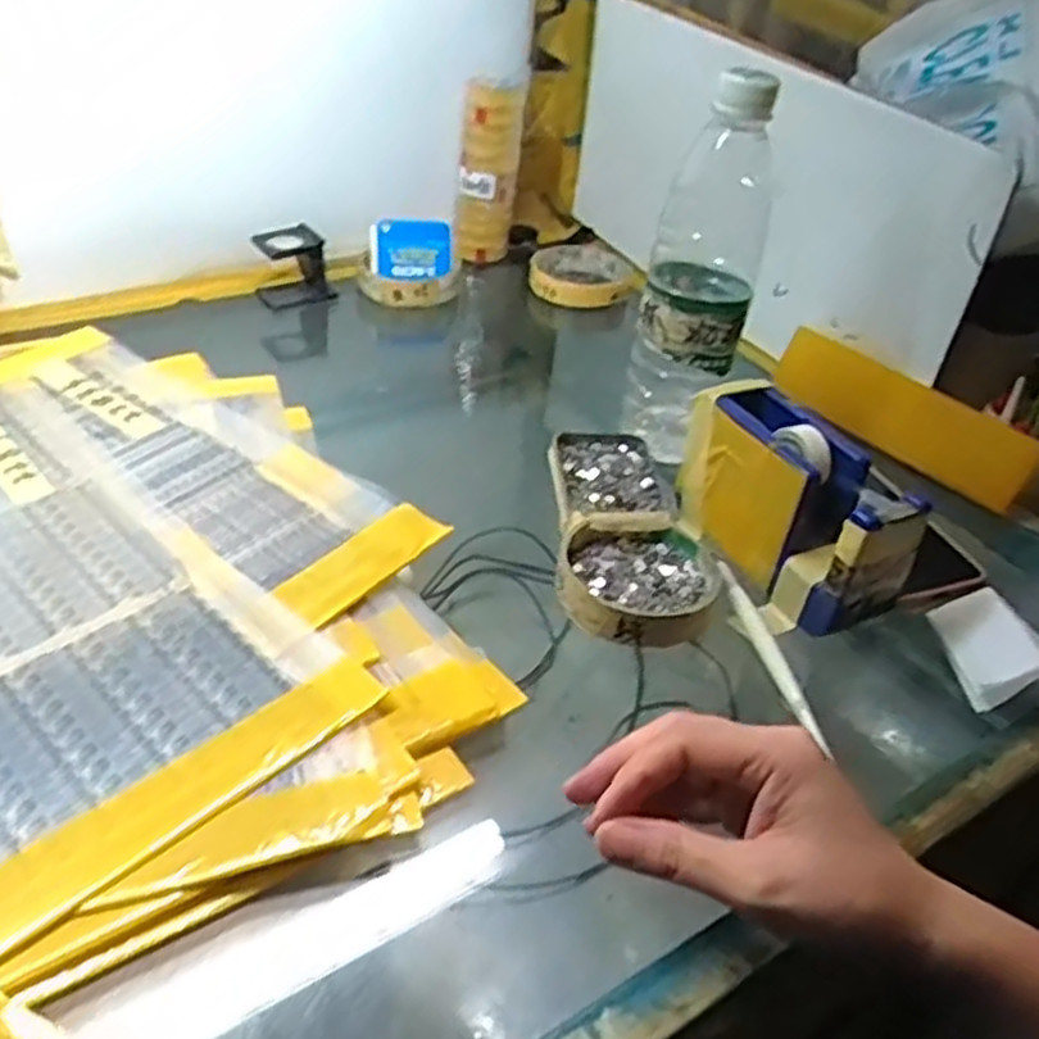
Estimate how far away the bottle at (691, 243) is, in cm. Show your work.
Opposite edges: (755, 69), (658, 463)
Real span ≈ 23.5 cm
Apparent span = √((755 - 658)² + (463 - 69)²) = 406 px
Focal length ≈ 940 px
Depth = focal length · real span / apparent span = 940 · 23.5 / 406 = 54.4 cm
